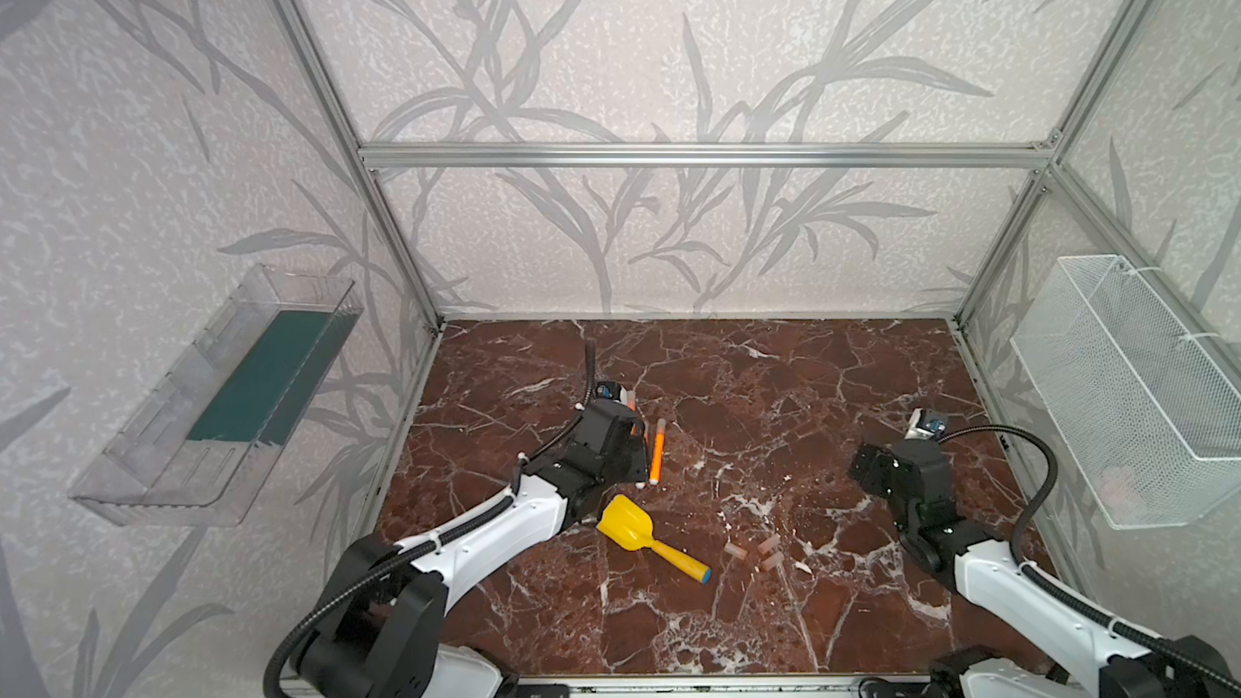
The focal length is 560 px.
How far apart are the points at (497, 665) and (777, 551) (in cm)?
44.9
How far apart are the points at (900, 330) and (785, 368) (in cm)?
29.2
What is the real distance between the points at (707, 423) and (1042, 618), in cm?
63.3
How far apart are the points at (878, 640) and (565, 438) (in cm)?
54.9
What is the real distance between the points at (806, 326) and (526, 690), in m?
0.863
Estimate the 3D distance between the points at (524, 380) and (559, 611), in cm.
46.3
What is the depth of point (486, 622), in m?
0.837
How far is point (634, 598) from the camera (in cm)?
85.6
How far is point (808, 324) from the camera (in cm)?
123.3
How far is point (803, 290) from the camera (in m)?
1.240
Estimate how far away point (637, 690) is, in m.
0.783
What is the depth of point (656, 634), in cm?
82.2
